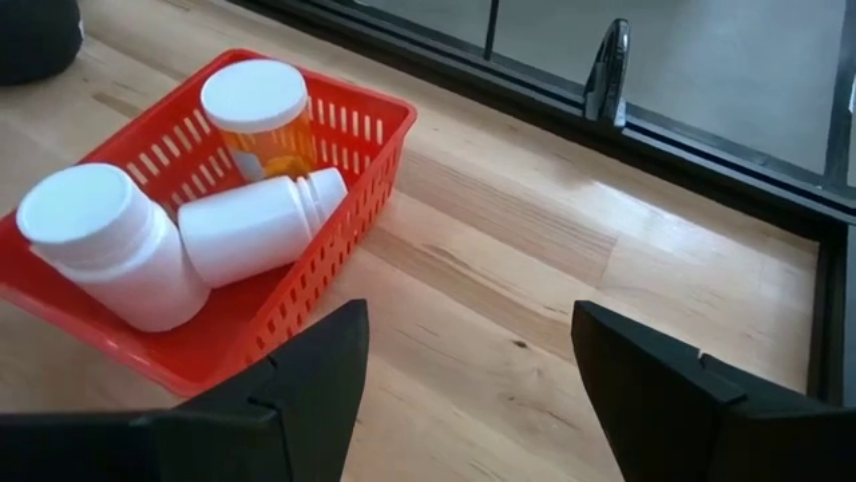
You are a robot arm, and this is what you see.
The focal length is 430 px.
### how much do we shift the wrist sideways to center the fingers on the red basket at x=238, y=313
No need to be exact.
Best guess: 10 centimeters left.

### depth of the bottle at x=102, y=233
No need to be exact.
Maybe 14 centimeters.

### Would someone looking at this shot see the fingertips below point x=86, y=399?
No.

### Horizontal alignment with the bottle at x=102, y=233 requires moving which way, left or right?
Left, I think.

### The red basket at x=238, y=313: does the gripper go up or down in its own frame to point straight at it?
It's down.

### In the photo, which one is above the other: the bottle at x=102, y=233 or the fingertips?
The bottle at x=102, y=233 appears above the fingertips in the photo.

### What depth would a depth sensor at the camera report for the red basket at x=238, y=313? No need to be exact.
About 20 centimeters.

